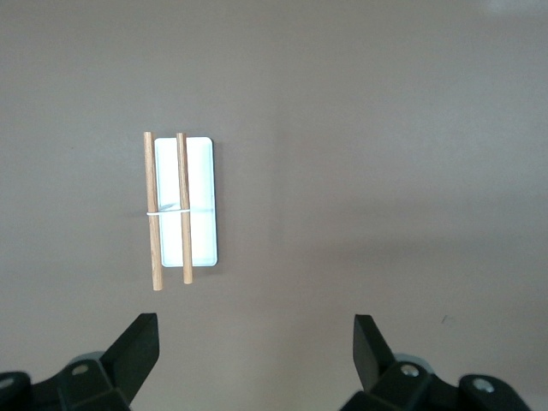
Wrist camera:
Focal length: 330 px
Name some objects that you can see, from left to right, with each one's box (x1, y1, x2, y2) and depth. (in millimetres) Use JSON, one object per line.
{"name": "wooden stick", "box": [144, 132, 163, 290], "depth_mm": 490}
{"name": "white plastic tray", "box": [155, 137, 217, 267], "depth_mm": 604}
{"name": "wooden stick", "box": [176, 133, 193, 284], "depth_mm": 506}

